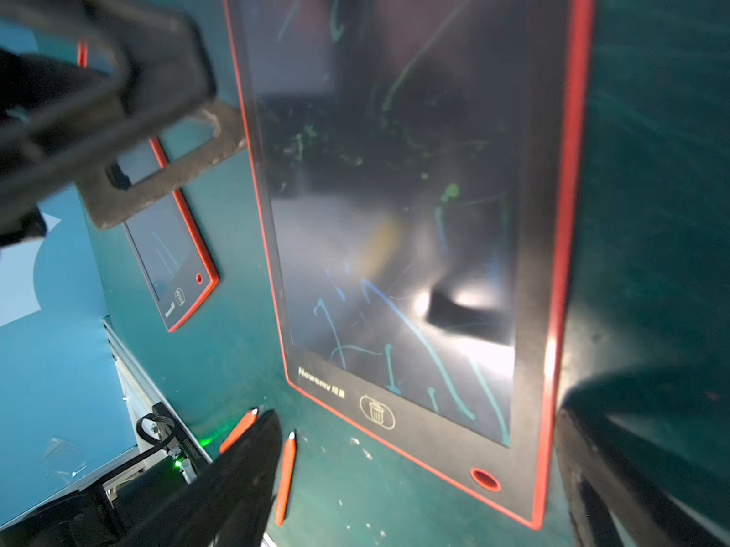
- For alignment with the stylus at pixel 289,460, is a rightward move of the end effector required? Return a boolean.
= false
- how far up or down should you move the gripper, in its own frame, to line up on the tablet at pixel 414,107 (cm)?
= up by 8.4
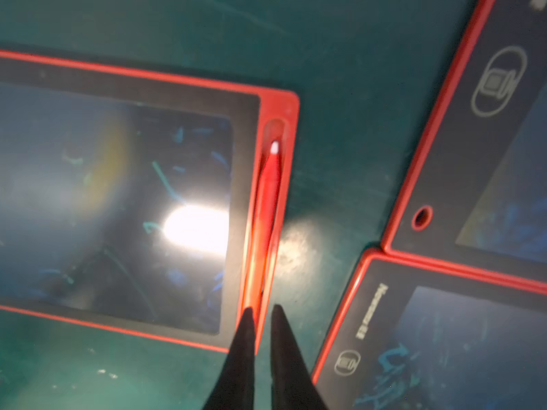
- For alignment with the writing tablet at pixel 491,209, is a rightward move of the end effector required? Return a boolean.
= true
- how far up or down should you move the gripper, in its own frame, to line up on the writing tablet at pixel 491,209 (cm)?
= up by 3.7
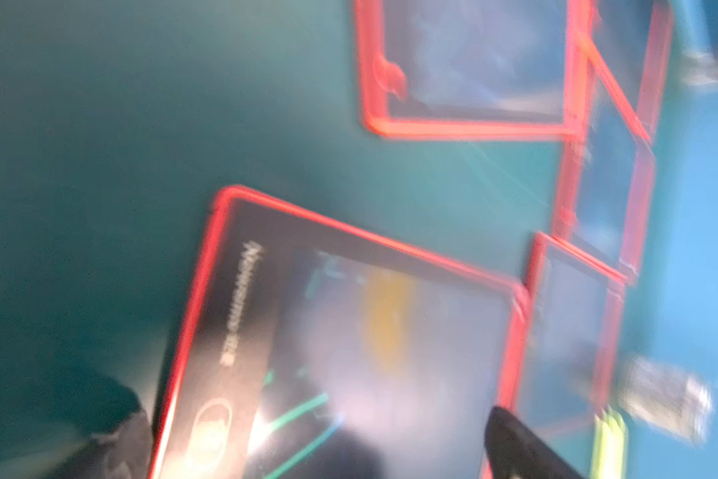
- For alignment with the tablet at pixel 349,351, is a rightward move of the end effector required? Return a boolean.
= true
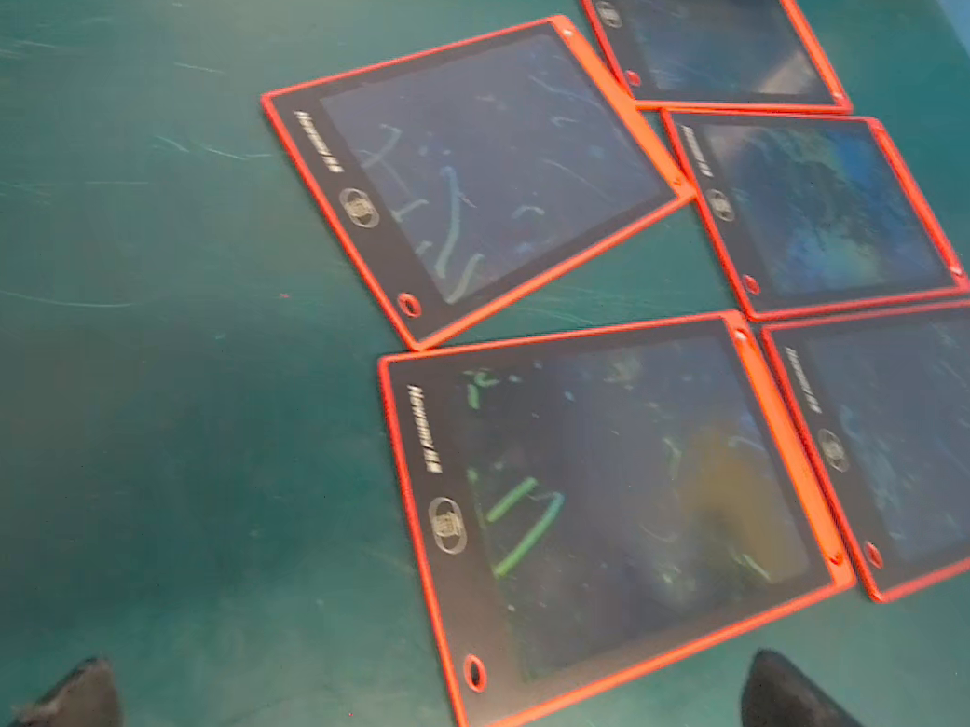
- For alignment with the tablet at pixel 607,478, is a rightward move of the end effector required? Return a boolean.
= true
